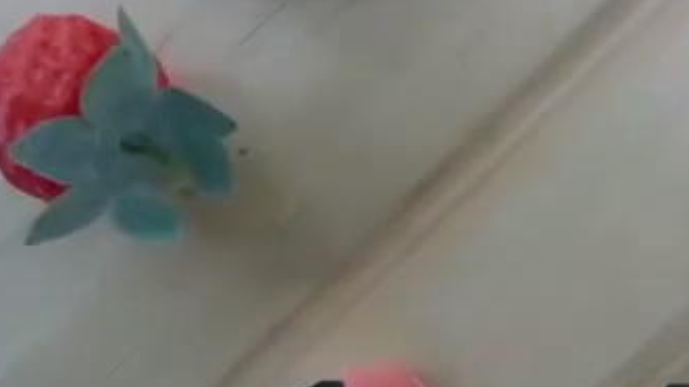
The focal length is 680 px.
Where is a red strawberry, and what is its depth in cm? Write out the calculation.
Location: (19, 92)
Endpoints: (2, 171), (58, 14)
Span in the image = sqrt((58 - 2)^2 + (171 - 14)^2) = 167 px
True span ≈ 2.7 cm
Distance = focal length * true span / span in the image = 680 * 2.7 / 167 = 11.0 cm
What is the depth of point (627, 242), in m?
0.14
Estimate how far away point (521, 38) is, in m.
0.13
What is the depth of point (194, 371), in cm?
13.9
